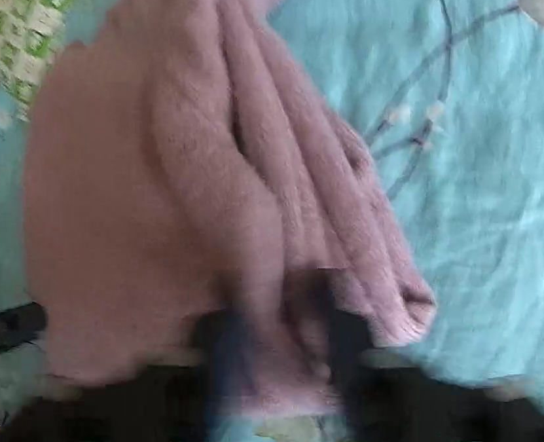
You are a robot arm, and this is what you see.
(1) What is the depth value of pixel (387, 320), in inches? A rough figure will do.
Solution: Roughly 5 in.
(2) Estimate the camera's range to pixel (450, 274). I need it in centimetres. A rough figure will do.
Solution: Maybe 14 cm.
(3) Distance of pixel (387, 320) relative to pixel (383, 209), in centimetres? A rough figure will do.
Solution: It's about 4 cm.
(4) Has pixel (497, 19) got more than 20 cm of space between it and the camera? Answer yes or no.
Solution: no
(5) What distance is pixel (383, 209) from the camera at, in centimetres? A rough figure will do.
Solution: Looks like 14 cm.
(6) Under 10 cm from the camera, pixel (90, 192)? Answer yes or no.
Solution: no
